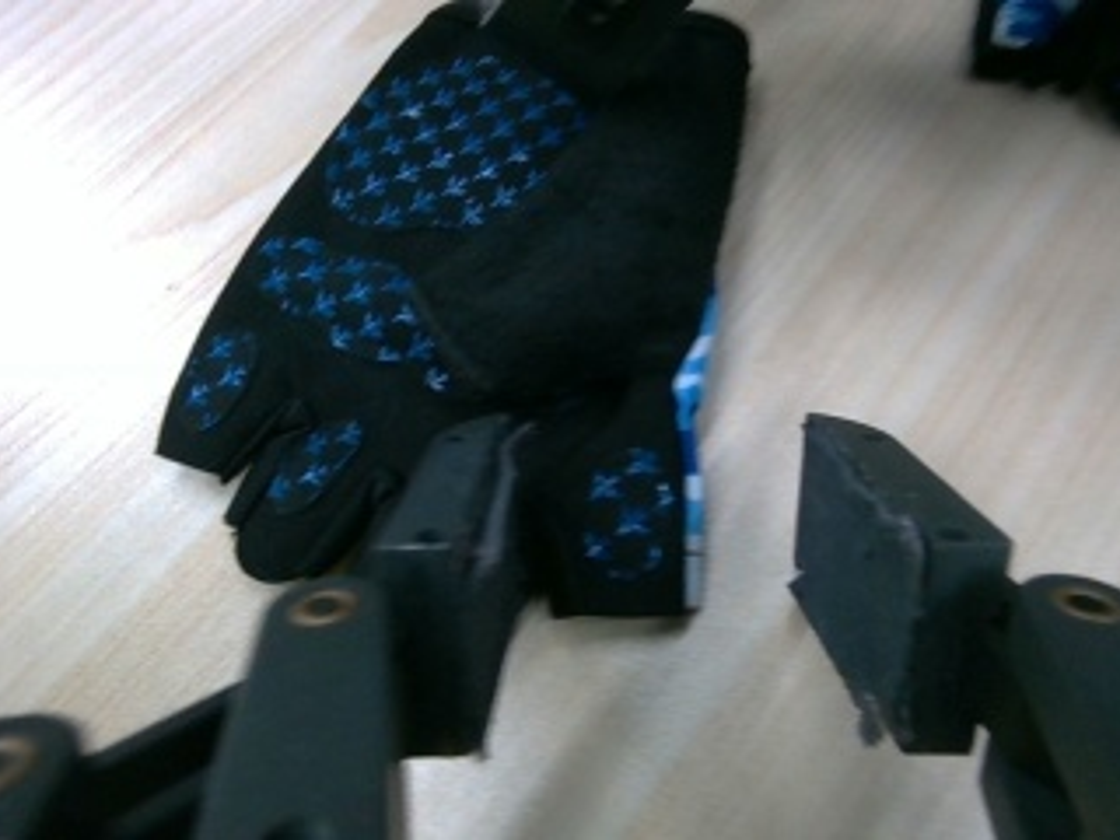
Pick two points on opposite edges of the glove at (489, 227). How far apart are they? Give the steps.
Real size ~ 12.8 cm
Endpoints: (169, 458), (743, 45)
Size in pixels = sqrt((743 - 169)**2 + (458 - 45)**2) = 707 px
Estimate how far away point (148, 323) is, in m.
0.145
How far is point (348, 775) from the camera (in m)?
0.049
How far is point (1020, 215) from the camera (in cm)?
13.5
